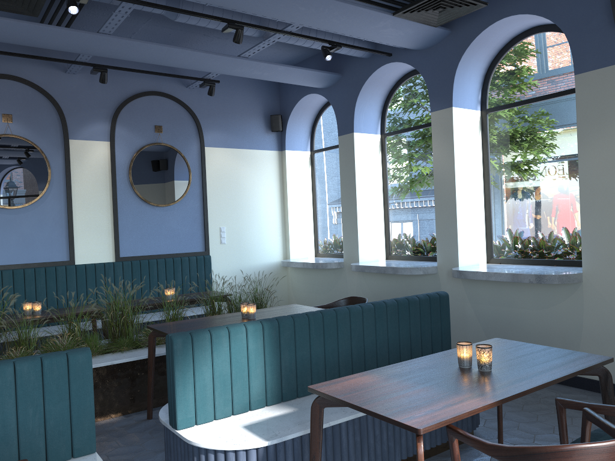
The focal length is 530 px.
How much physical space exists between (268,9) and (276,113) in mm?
3652

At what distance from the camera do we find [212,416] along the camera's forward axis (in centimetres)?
291

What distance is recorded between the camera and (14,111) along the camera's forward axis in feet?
20.2

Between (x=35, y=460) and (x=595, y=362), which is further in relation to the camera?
(x=595, y=362)

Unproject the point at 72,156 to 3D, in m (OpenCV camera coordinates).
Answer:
(-2.87, -0.90, 6.51)

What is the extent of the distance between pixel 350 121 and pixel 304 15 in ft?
7.49

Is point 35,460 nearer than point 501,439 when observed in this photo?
Yes

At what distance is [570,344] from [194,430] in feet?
11.2

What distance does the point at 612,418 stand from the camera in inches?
107

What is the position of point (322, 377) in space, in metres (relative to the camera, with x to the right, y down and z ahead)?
(0.10, 0.92, 3.35)

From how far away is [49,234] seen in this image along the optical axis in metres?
6.35

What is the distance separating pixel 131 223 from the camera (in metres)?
6.91

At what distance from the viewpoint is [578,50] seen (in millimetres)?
4487

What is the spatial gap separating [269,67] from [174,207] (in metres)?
2.29

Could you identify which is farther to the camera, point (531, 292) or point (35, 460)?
point (531, 292)

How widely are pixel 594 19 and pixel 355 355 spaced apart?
3.38 m

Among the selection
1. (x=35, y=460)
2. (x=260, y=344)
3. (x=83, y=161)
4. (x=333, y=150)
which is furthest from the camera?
(x=333, y=150)

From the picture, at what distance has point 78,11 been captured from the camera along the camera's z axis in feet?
13.9

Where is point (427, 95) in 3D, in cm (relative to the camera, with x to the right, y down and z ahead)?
(146, -164, 649)

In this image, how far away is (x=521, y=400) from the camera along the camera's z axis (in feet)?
14.3

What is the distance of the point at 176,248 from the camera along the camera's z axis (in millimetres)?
7256

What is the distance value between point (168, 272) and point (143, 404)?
9.20 ft

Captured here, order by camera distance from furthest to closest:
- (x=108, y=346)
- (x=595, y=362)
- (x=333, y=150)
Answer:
1. (x=333, y=150)
2. (x=108, y=346)
3. (x=595, y=362)
